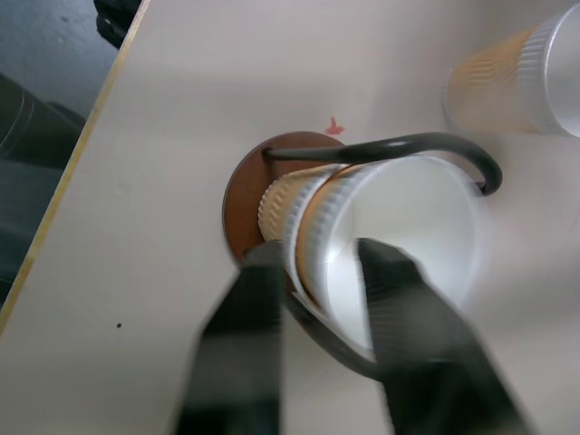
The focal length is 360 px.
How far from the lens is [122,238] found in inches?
8.40

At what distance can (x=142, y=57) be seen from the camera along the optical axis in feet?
0.666

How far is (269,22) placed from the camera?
0.222 meters

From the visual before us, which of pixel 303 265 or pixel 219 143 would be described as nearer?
pixel 303 265

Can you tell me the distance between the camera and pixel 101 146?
203mm

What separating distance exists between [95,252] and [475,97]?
0.252 metres

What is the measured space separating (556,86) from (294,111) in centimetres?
14.4

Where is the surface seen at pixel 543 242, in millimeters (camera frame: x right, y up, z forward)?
(231, -23, 316)

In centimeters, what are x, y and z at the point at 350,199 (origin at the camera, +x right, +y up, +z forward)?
(2.1, 0.6, 11.8)

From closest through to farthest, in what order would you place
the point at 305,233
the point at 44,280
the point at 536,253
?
the point at 305,233 < the point at 44,280 < the point at 536,253

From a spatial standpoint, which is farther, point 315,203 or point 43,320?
point 43,320

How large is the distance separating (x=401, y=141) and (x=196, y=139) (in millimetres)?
136

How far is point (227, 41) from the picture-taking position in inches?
8.51

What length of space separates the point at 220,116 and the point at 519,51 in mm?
172

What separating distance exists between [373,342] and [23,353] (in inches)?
8.81

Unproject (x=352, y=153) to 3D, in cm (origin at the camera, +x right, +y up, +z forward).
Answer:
(2.4, 2.3, 12.7)

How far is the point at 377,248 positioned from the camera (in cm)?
9.0

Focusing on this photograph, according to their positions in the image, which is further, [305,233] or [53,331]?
[53,331]

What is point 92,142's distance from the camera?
0.201 metres

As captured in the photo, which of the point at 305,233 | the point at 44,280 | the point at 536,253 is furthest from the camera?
the point at 536,253

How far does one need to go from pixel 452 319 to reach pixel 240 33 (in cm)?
20.9

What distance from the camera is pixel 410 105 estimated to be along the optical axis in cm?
25.9

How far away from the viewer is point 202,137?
0.716ft
